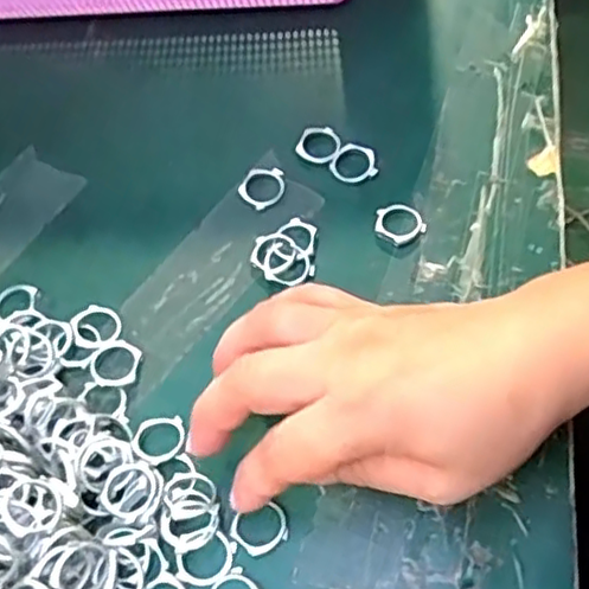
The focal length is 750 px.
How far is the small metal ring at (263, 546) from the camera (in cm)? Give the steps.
Endpoints: (230, 537), (286, 516)
Physical span ~ 2.3 cm
Span in pixels = sqrt((286 - 230)**2 + (537 - 516)**2) = 60 px
Depth = focal length * physical span / span in pixels = 750 * 2.3 / 60 = 28.7 cm
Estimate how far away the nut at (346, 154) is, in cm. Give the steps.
Endpoints: (328, 168), (378, 168)
Physical span ~ 2.5 cm
Span in pixels = 378 - 328 = 50 px
Depth = focal length * physical span / span in pixels = 750 * 2.5 / 50 = 37.5 cm
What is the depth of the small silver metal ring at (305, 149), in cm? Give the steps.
Endpoints: (295, 145), (341, 145)
Physical span ~ 2.3 cm
Span in pixels = 341 - 295 = 46 px
Depth = focal length * physical span / span in pixels = 750 * 2.3 / 46 = 37.5 cm
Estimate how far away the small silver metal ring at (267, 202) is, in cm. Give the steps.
Endpoints: (236, 189), (285, 189)
Physical span ~ 2.4 cm
Span in pixels = 285 - 236 = 49 px
Depth = focal length * physical span / span in pixels = 750 * 2.4 / 49 = 36.7 cm
